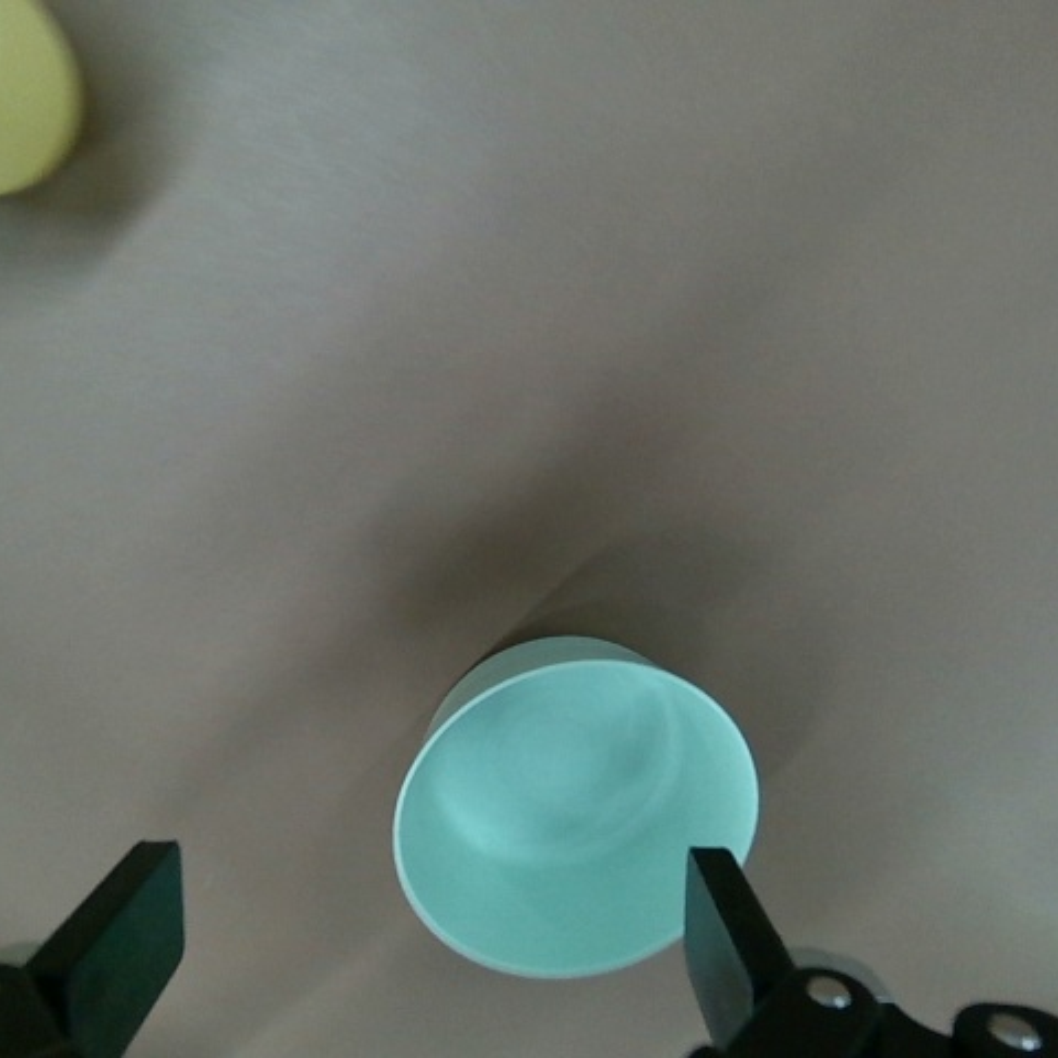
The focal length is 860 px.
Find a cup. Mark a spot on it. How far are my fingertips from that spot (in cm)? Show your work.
Where the fingertips would meet: at (438, 861), depth ≈ 16.4 cm
Cup: at (569, 772), depth ≈ 32.2 cm
Forward = object depth − fingertip depth = 32.2 − 16.4 = 15.8 cm
Right of the fingertips ≈ 4.0 cm
Down from the fingertips ≈ 2.6 cm
Distance = √(forward² + right² + down²) = √(15.8² + 4.0² + 2.6²) = 16.5 cm
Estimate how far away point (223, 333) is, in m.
0.26
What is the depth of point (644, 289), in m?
0.27
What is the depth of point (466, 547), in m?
0.29
